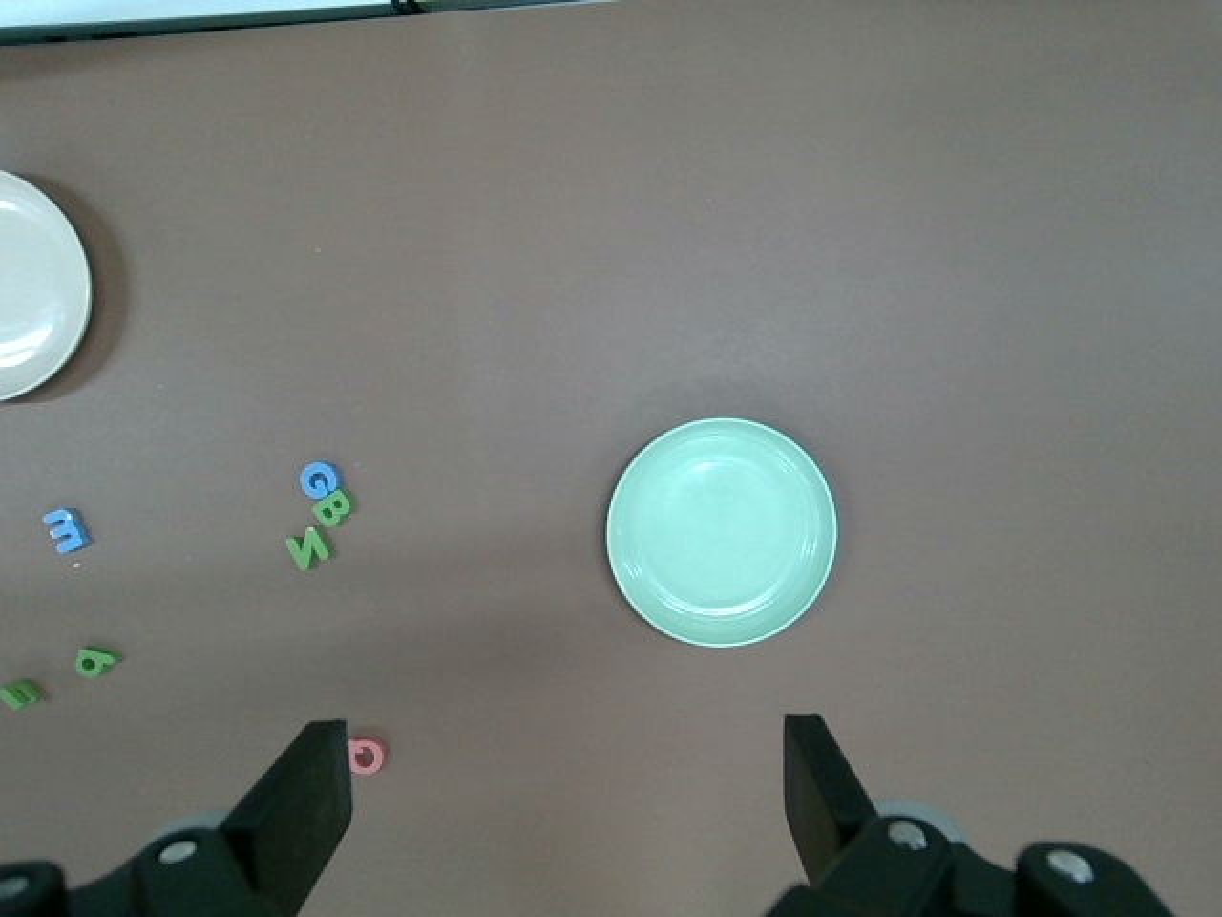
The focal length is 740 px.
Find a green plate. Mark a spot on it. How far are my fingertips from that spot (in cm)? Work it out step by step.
Where the fingertips would meet: at (567, 730), depth ≈ 16.4 cm
Green plate: at (722, 532), depth ≈ 65.3 cm
Ahead = object depth - fingertip depth = 65.3 - 16.4 = 48.9 cm
Right of the fingertips ≈ 10.5 cm
Down from the fingertips ≈ 0.2 cm
Straight-line distance = √(ahead² + right² + down²) = √(48.9² + 10.5² + 0.2²) = 50.0 cm
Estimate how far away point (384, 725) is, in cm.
66.3
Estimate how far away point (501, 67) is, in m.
0.634
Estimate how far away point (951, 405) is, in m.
0.651
